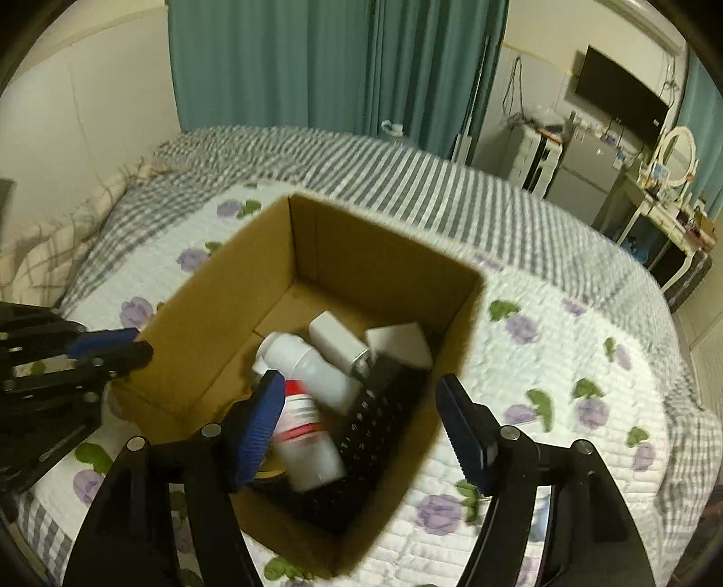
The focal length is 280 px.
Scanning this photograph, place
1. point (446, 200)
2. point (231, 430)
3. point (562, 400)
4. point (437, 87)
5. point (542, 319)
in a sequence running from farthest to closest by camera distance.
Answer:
1. point (437, 87)
2. point (446, 200)
3. point (542, 319)
4. point (562, 400)
5. point (231, 430)

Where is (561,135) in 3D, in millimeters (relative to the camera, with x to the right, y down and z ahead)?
(1202, -998, 1109)

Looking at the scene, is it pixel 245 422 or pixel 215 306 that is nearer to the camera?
pixel 245 422

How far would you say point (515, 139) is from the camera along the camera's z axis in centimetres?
137.4

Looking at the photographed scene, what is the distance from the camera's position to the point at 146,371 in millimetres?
159

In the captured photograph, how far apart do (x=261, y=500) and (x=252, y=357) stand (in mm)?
135

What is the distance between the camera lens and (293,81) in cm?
103.9

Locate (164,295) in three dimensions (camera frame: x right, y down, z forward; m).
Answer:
(-0.210, -0.008, 0.246)

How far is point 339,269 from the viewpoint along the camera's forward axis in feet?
0.887

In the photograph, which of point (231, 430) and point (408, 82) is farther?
point (408, 82)

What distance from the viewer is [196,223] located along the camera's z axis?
323 millimetres

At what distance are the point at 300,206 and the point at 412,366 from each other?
0.174 meters

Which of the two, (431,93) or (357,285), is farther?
(431,93)

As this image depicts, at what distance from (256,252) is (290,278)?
2.61 inches

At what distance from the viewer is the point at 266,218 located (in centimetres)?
22.9

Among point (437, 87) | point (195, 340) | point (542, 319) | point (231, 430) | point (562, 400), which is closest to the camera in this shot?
point (231, 430)

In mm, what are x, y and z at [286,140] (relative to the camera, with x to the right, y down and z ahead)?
(-173, -379, 557)

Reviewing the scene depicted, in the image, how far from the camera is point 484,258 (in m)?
0.352

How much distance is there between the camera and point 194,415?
0.211 metres

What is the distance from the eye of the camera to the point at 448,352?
0.664 ft

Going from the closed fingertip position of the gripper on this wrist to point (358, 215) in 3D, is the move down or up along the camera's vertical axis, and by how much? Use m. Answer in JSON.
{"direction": "up", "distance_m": 0.108}

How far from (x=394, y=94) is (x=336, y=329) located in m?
2.142

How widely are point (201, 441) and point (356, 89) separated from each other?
7.138ft

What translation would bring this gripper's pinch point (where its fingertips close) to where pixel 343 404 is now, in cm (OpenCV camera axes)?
(-1.5, 4.4, 8.1)

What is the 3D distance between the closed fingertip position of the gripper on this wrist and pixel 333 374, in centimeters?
9.3

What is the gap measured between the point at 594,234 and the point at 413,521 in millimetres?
624

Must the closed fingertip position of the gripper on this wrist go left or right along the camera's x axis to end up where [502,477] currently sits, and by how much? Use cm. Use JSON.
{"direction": "right", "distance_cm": 3.7}
